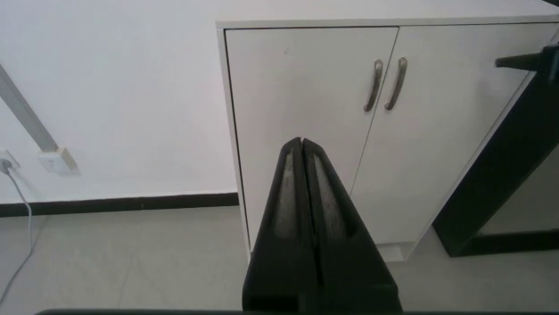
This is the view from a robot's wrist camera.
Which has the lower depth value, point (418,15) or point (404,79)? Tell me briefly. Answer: The closer one is point (418,15).
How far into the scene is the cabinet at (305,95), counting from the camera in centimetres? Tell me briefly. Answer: Maybe 44.8 cm.
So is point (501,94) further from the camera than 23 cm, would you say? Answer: yes
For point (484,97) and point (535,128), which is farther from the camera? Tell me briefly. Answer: Point (535,128), by depth.
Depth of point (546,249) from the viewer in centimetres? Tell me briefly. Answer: Maybe 96.2 cm.
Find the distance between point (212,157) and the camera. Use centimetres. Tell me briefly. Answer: It's 88.6 cm away.
